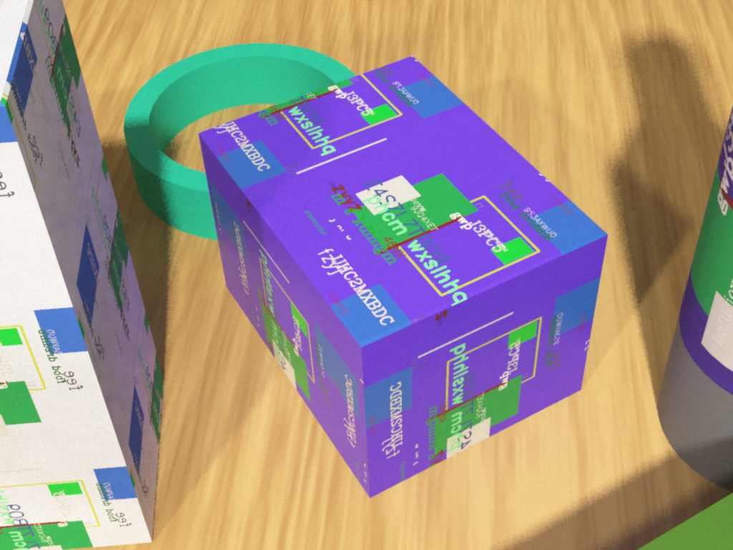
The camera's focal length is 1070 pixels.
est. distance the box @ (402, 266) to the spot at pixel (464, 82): 7.8 inches.
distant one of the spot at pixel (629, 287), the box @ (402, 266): The spot at pixel (629, 287).
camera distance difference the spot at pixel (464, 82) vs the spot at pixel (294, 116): 5.1 inches.
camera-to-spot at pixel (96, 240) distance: 10.6 inches.
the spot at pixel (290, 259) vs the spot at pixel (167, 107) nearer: The spot at pixel (290, 259).
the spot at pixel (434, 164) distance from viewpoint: 12.5 inches.
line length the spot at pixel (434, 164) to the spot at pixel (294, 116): 1.9 inches.
